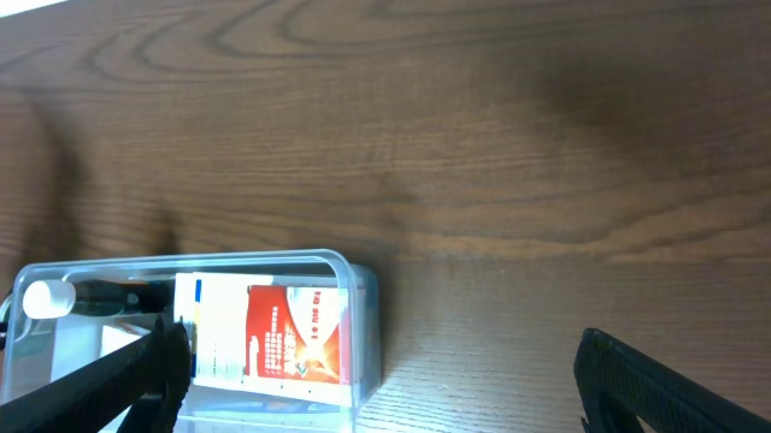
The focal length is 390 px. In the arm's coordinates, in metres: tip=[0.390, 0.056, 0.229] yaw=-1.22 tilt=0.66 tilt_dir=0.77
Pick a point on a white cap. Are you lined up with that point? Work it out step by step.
White cap: at (49, 295)
Where the gripper would land if it went straight down: (472, 304)
Error right in the picture ~ -0.311 m
Error up in the picture ~ 0.006 m
Picture right, in the arm's axes = (cos(yaw), sin(yaw)) = (cos(-1.22), sin(-1.22)) = (0.344, -0.939)
Picture up, in the arm's axes = (-sin(yaw), cos(yaw)) = (0.939, 0.344)
Move = error right * picture right + error up * picture up = -0.311 * (0.344, -0.939) + 0.006 * (0.939, 0.344) = (-0.101, 0.294) m
Goal = tip + move = (0.390, 0.056) + (-0.101, 0.294) = (0.289, 0.350) m
Distance to move = sqrt((-0.101)**2 + 0.294**2) = 0.311 m
Lined up (within 0.02 m)? 0.311 >= 0.02, so no
